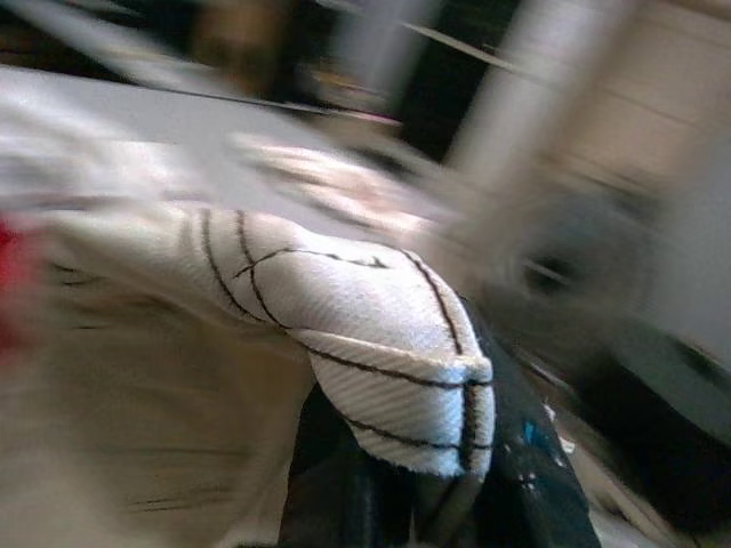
Prompt: distance from camera to pixel (393, 304)? (in millimetres) No need to be exact. Format: JSON
Response: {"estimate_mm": 62}

Prompt: Judging from the image, how far is pixel (286, 298) from pixel (378, 276)? (in millimetres) No need to be exact. Format: JSON
Response: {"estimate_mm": 14}

Prompt: how far is pixel (393, 304) from pixel (362, 274) in real life
(in millimetres) No need to be exact. Format: JSON
Response: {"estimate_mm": 6}

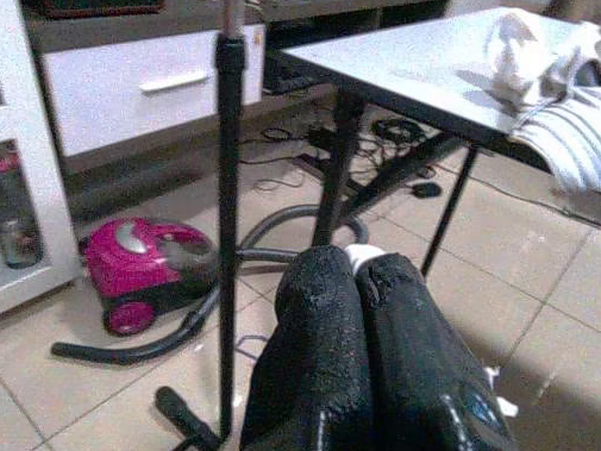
Prompt: distance from camera to pixel (200, 313)? (in millimetres) No need to be exact. Format: JSON
Response: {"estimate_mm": 1127}

Prompt: Judging from the image, how far is pixel (553, 143) from pixel (51, 13)? (in millimetres) No need to be exact. Format: JSON
Response: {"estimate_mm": 856}

Prompt: how far is pixel (123, 336) from pixel (14, 2) in real life
(in millimetres) No need to be exact. Format: JSON
Response: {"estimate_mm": 672}

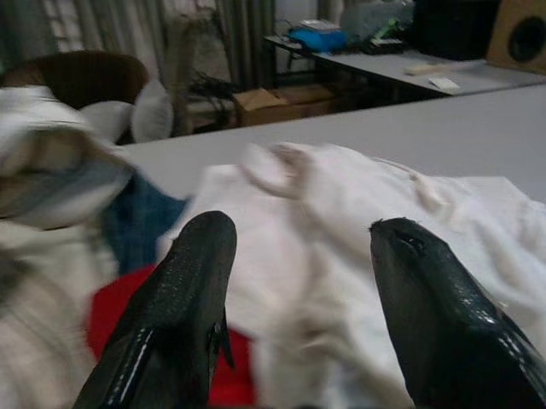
Prompt: distance from camera to pixel (115, 286)? (in millimetres) No need to be exact. Format: JSON
Response: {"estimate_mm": 227}

Prompt: Judging from the image, how far is pixel (115, 286) from pixel (312, 319)? (in millimetres) No need to be exact. Format: JSON
Response: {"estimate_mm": 137}

Prompt: how far is pixel (274, 306) from pixel (456, 316) in real life
(in millimetres) No need to be exact. Format: JSON
Response: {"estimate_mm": 117}

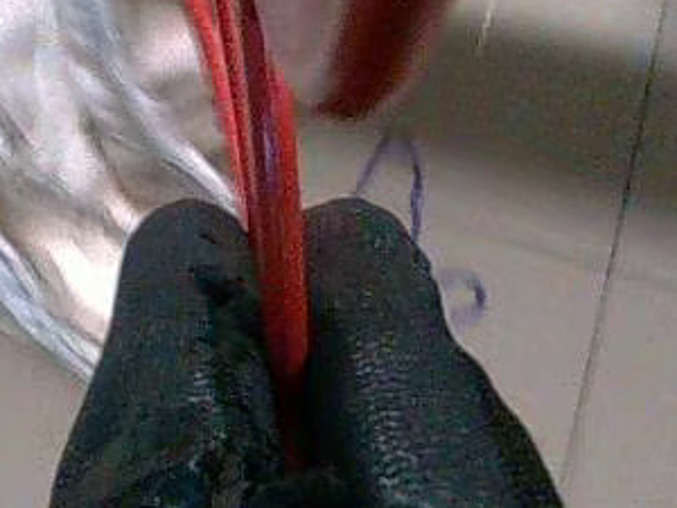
Prompt: distance from camera to pixel (271, 430)? (in millimetres) No need to be exact. Format: JSON
Response: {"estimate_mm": 65}

Prompt: Judging from the image, how far is pixel (384, 290) from pixel (357, 319)? (in millimetres) No need to be exact. Format: JSON
Response: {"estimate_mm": 4}

Prompt: how far is pixel (477, 229) from pixel (572, 260) in real life
(in millimetres) No need to be exact. Format: JSON
Response: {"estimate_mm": 98}

